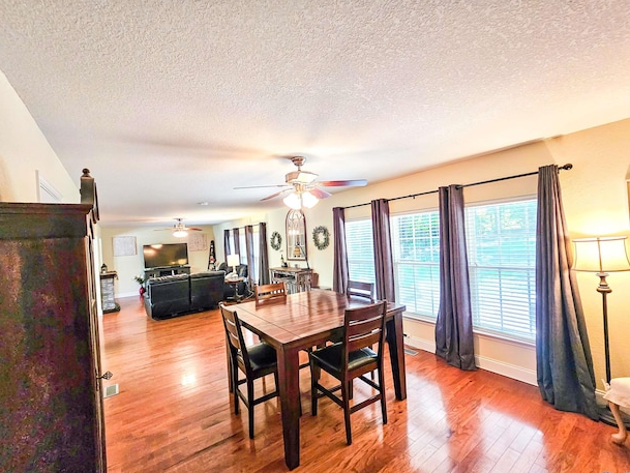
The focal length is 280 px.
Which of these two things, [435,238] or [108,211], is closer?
[435,238]

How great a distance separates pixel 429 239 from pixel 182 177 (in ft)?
10.3

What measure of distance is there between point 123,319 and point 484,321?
22.5 ft

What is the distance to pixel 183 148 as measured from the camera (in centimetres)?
232

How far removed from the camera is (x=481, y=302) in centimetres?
322

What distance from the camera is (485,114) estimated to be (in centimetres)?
197

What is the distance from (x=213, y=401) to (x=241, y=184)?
2585 mm

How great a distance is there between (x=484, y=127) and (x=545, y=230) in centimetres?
113

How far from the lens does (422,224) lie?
3.78m

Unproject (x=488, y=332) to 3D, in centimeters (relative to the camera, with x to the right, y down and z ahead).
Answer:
(191, 106, 313)

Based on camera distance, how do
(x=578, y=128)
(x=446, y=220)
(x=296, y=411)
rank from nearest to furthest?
(x=296, y=411), (x=578, y=128), (x=446, y=220)

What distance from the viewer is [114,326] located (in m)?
5.57

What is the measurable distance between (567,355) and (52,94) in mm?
4032

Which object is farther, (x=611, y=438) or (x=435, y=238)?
(x=435, y=238)

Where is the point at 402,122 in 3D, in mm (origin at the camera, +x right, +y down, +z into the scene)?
(631, -819, 2043)

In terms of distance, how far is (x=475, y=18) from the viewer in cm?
109

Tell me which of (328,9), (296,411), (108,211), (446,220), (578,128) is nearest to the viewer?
(328,9)

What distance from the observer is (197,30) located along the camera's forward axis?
1058 mm

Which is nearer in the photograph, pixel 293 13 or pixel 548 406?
pixel 293 13

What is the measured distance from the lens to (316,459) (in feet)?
6.46

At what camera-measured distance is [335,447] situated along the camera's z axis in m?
2.07

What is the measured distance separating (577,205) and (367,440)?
8.68 feet

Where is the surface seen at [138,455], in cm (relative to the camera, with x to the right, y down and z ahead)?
(-131, 162, 206)
